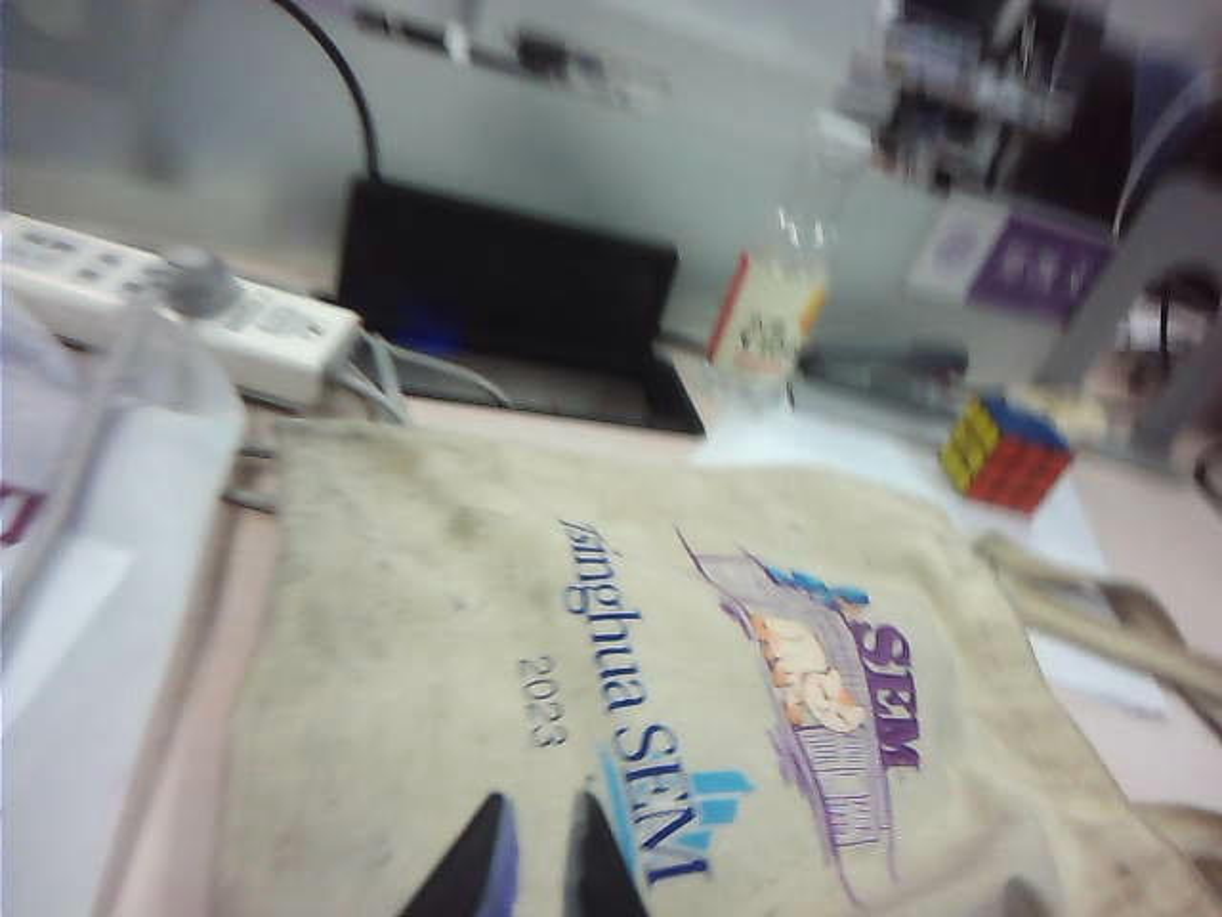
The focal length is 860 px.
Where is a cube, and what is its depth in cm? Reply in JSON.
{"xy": [1003, 457], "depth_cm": 59.6}
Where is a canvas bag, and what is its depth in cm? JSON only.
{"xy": [808, 717], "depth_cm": 34.4}
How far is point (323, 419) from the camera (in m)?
0.419
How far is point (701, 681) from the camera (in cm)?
34.1
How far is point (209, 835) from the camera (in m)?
0.276
